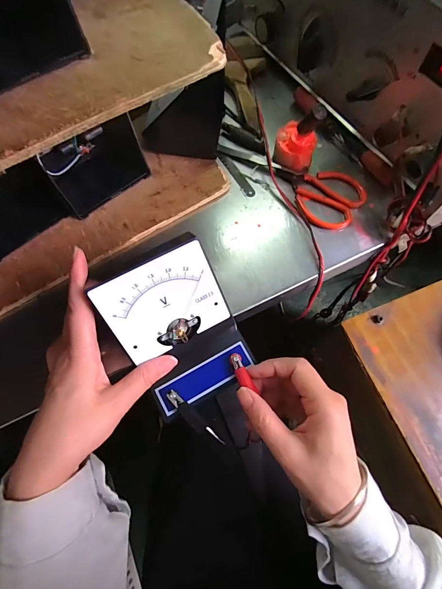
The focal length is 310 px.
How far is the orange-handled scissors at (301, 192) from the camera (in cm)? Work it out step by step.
Edge pixels: (219, 155), (363, 187)
Actual size parallel to the image plane ≈ 18.0 cm
Apparent size = √((363 − 219)² + (187 − 155)²) = 148 px
Depth = focal length × actual size ÷ apparent size = 310 × 18.0 ÷ 148 = 37.7 cm
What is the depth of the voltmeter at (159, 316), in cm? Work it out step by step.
Edge pixels: (141, 261), (219, 389)
Actual size parallel to the image plane ≈ 12.4 cm
Apparent size = √((219 − 141)² + (389 − 261)²) = 150 px
Depth = focal length × actual size ÷ apparent size = 310 × 12.4 ÷ 150 = 25.6 cm
